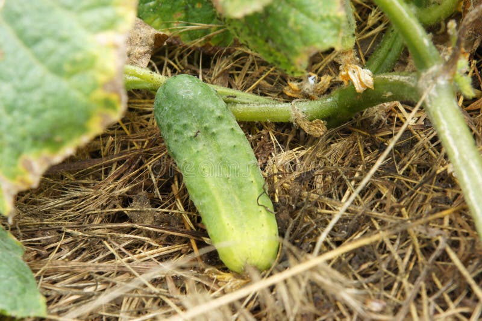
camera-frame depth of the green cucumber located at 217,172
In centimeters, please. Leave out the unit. 32.8
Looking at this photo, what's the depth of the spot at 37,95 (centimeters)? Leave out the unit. 25.6
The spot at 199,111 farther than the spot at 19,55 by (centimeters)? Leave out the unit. 8.0
